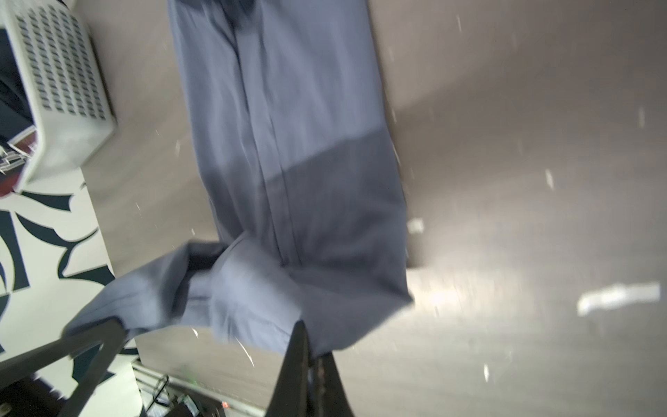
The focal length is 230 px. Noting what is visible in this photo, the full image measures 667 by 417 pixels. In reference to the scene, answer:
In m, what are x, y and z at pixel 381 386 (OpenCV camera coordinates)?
(0.059, 0.163, 0.228)

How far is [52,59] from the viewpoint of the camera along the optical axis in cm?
35.6

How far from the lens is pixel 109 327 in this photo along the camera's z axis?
17.0 cm

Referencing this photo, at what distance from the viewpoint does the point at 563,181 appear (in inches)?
5.35

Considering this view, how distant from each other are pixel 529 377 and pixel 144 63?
1.787 feet

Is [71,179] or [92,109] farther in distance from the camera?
[71,179]

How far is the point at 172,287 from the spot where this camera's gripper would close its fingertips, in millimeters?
128

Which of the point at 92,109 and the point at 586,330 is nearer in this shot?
the point at 586,330

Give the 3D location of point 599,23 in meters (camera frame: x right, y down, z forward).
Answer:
(0.142, -0.088, 0.119)

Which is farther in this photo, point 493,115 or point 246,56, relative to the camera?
point 246,56

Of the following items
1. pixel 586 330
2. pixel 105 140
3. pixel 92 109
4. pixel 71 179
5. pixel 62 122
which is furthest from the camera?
pixel 71 179

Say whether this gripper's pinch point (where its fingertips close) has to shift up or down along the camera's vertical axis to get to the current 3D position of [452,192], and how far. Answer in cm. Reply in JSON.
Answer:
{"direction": "up", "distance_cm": 6.2}

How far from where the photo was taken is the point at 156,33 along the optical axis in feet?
1.032

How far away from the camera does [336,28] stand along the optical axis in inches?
7.26

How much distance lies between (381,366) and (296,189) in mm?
180

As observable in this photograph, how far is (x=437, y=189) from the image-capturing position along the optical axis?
171 mm

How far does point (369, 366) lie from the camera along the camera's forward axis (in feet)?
0.760

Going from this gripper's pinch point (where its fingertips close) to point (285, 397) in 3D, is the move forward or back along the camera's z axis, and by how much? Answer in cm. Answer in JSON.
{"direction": "back", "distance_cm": 3.1}

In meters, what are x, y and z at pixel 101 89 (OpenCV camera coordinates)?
(-0.391, -0.201, 0.415)

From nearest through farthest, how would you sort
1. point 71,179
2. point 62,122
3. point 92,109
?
point 62,122 → point 92,109 → point 71,179

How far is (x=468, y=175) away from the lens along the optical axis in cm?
16.0

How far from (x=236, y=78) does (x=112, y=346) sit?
0.241 m

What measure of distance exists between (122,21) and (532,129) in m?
0.529

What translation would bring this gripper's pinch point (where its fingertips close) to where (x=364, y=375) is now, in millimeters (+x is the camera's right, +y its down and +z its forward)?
(45, 108, 143)

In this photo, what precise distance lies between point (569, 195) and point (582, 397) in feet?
0.404

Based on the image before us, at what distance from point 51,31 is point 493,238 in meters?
0.638

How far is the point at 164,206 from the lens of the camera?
39.3 centimetres
